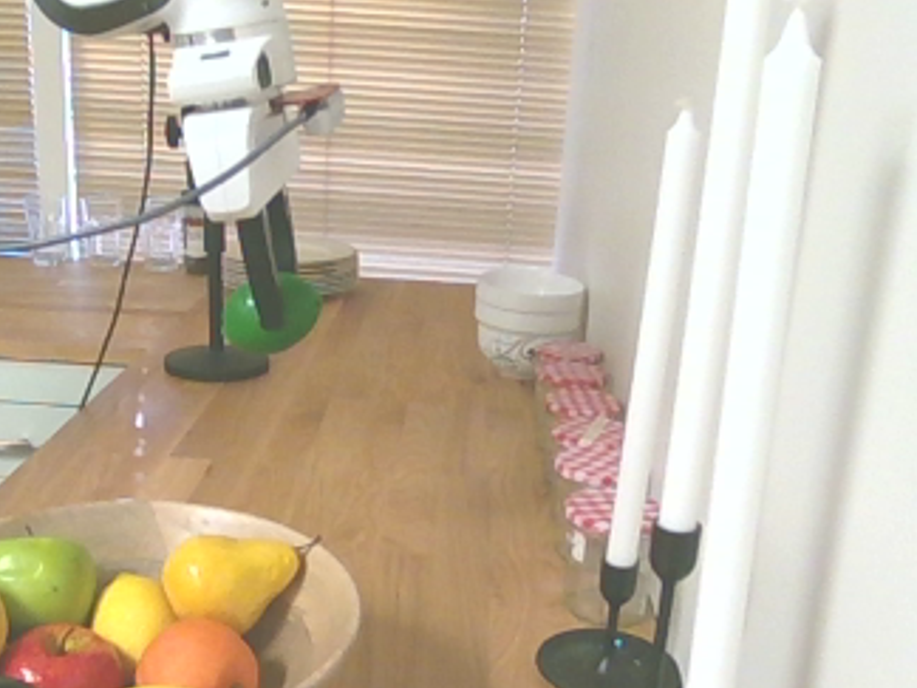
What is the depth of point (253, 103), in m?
0.769
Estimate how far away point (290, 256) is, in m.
0.909
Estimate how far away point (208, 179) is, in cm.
76.6
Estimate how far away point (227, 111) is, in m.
0.760
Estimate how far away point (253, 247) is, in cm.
83.9
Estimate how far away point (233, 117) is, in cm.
75.7
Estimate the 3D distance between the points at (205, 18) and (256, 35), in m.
0.037
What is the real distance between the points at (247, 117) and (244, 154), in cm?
2.5
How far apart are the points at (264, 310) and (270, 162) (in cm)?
11.3
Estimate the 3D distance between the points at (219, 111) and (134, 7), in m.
0.098
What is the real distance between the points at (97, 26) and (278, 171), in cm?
16.5
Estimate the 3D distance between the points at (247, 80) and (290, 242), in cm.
17.6
